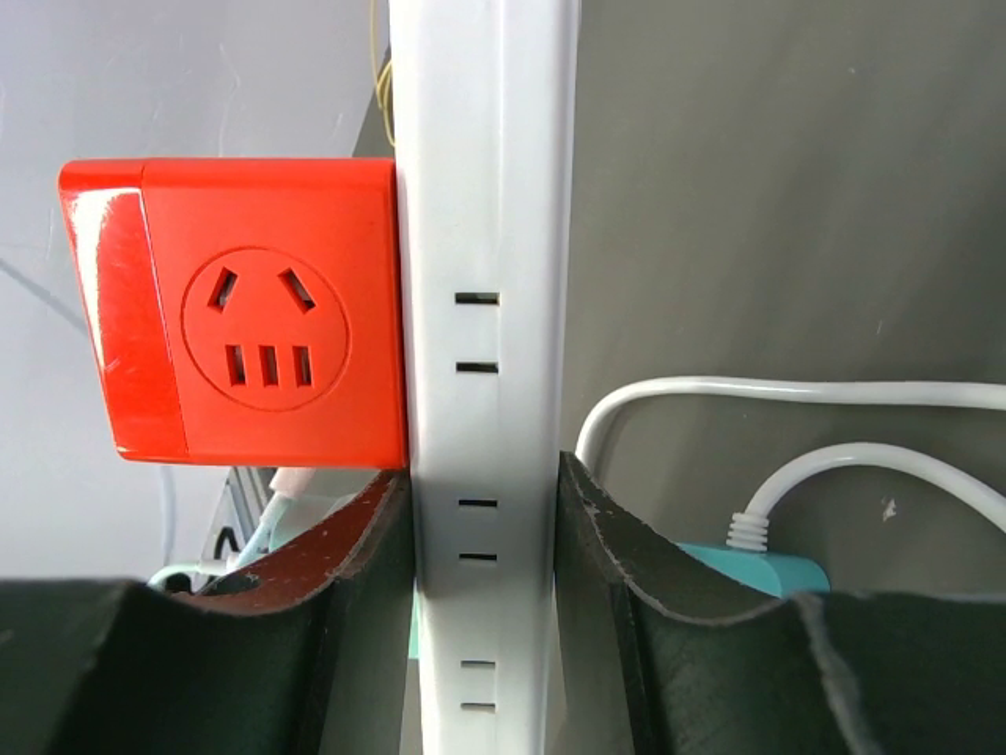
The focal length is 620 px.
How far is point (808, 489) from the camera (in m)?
0.21
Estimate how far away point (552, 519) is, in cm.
12.9
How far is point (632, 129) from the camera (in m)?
0.31
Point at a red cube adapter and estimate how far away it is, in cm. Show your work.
Position in the image: (252, 331)
Opposite edges: (87, 313), (400, 313)
Size in the image = 400 - 87 = 313 px
True size ≈ 6.0 cm
Depth = focal length * true size / size in the image = 620 * 6.0 / 313 = 11.9 cm
